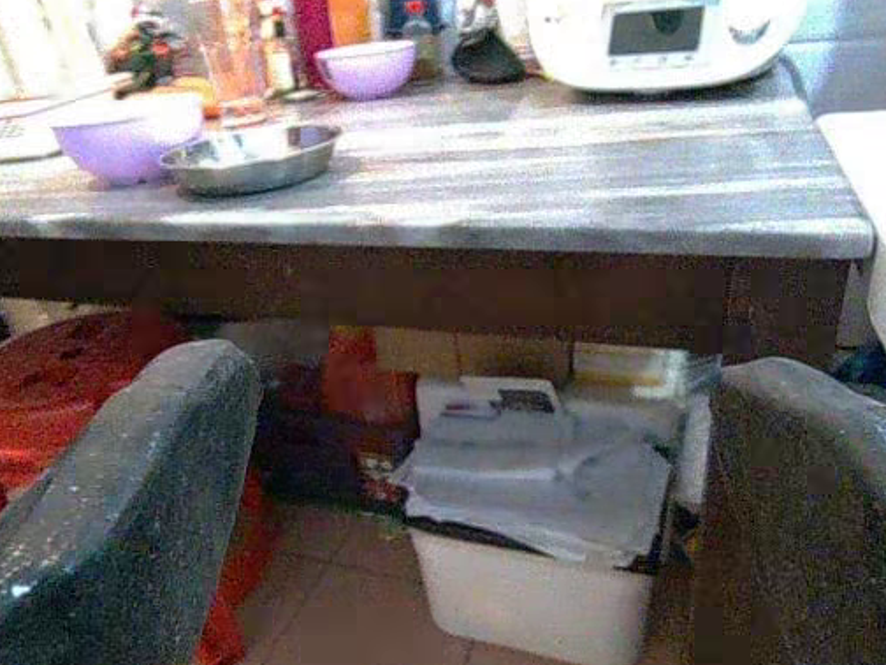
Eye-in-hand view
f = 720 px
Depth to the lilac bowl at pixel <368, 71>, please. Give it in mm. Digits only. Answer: 921
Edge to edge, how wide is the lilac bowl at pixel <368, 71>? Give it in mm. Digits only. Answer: 68
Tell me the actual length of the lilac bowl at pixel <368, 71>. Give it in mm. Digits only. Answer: 121
